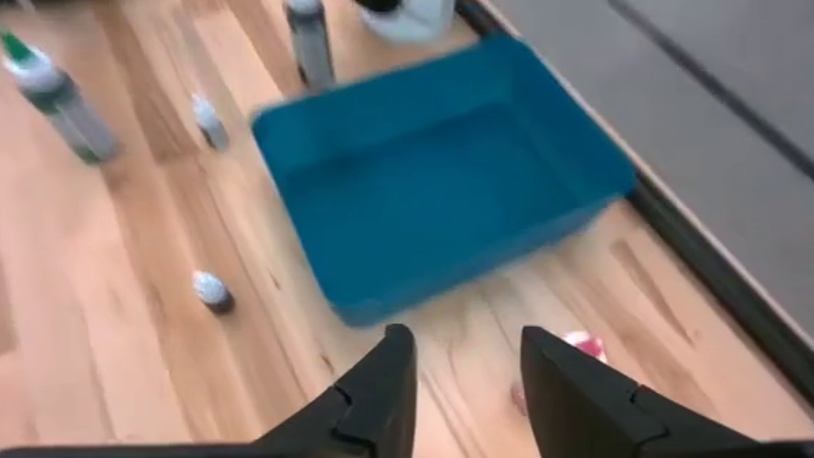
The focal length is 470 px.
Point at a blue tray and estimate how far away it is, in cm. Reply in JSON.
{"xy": [443, 165], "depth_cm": 43.8}
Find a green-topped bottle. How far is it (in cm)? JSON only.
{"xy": [49, 88], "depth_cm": 34.7}
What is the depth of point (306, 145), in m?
0.413
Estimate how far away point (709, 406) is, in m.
0.349
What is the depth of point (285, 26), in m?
0.514
